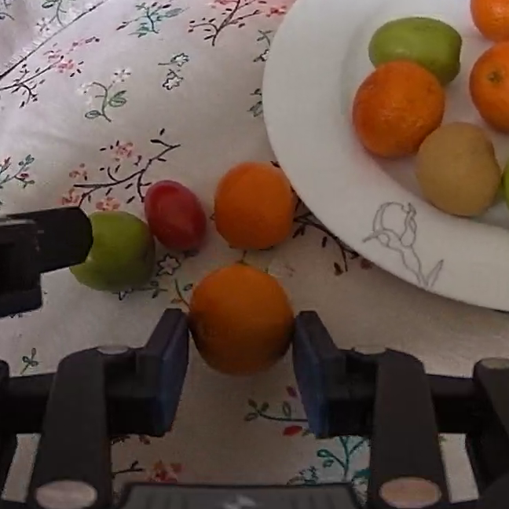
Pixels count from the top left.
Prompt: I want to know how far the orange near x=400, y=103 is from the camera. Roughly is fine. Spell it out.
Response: Seven inches.

